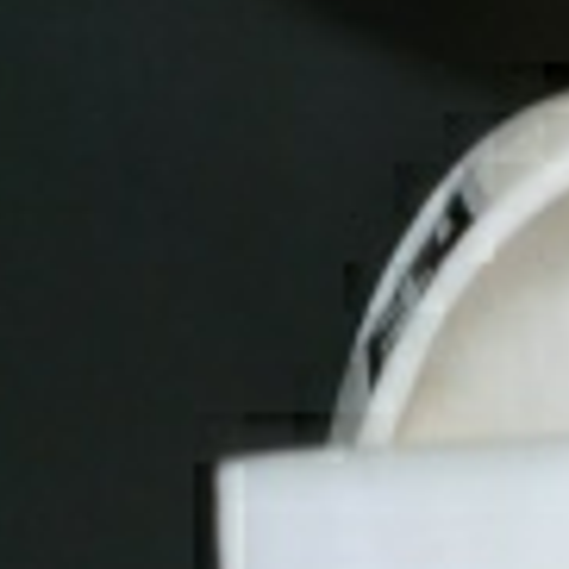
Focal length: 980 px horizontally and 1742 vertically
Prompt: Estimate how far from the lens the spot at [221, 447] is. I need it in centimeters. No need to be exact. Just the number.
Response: 16

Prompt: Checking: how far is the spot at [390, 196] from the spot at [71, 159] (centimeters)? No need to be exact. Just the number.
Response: 5

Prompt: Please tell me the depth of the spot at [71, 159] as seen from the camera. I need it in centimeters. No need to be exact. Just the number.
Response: 16

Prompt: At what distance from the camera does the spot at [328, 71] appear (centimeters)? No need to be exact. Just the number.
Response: 16

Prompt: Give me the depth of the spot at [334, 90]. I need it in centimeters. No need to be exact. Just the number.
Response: 16

